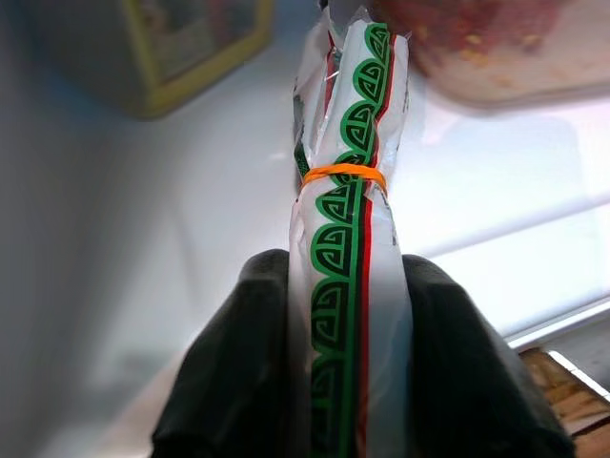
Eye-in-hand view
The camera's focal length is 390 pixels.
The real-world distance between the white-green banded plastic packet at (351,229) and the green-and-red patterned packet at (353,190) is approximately 0.013 meters.
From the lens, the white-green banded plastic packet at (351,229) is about 0.076 meters away.
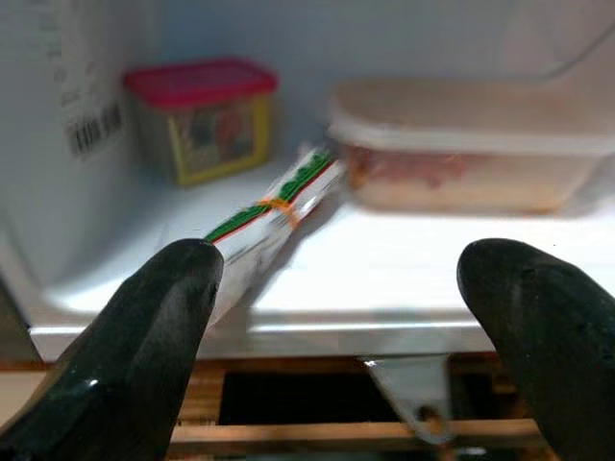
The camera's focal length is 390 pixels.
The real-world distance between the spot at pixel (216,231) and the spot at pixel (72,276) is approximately 0.069 meters.
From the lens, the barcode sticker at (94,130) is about 0.195 meters away.
